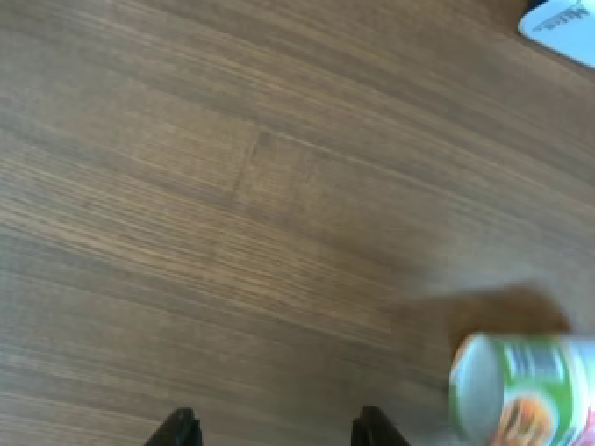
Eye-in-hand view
<question>Which is further off, pixel (x=569, y=229) or pixel (x=239, y=308)?</question>
<answer>Pixel (x=569, y=229).</answer>
<question>Compute the depth of pixel (x=244, y=223) in camera coordinates. Answer in millimeters. Write numbers in words.</question>
<answer>Three hundred thirty-nine millimetres.</answer>
<question>Compared with pixel (x=309, y=273), is pixel (x=44, y=176) farther from the camera?</question>
<answer>Nope.</answer>
<question>Can you tell how far pixel (x=197, y=102) is from the camera? Answer in millimeters. Write numbers in words.</question>
<answer>Three hundred twenty-five millimetres.</answer>
<question>Judging from the image, how far is pixel (x=309, y=273) from pixel (x=197, y=102)? Answer in millimeters. Write numbers in words.</question>
<answer>One hundred twenty-two millimetres.</answer>
